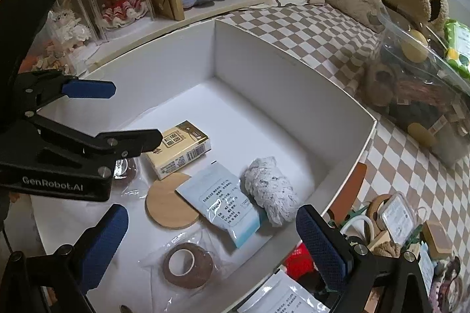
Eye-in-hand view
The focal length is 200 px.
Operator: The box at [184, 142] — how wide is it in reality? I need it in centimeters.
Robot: roughly 5.1 centimeters
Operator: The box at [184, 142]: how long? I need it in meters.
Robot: roughly 0.075 meters
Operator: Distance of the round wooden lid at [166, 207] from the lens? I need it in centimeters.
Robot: roughly 21.9 centimeters
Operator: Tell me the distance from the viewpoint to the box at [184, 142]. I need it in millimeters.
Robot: roughly 250 millimeters
